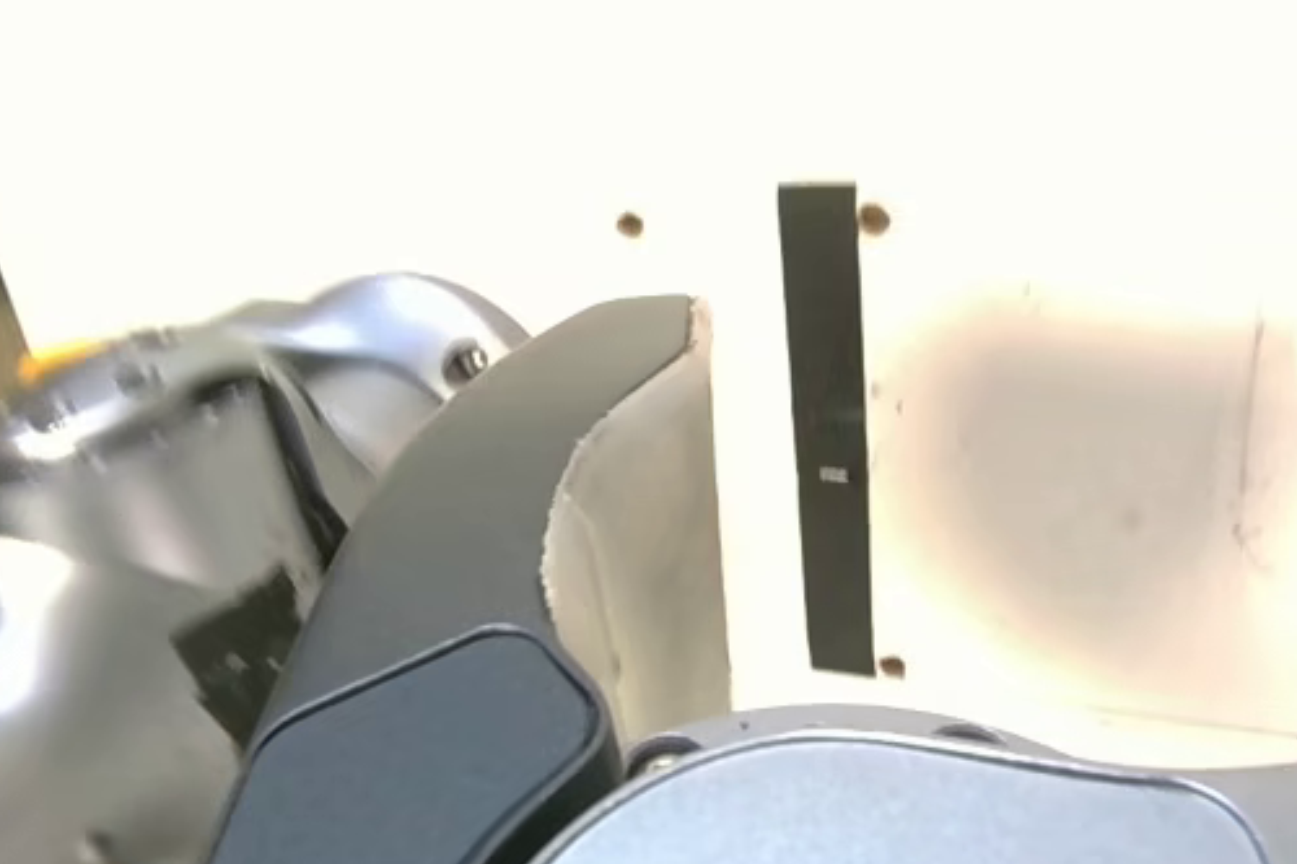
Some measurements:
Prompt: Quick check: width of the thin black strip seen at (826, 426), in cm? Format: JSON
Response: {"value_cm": 1.9}

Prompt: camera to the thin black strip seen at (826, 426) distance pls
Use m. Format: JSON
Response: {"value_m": 0.277}

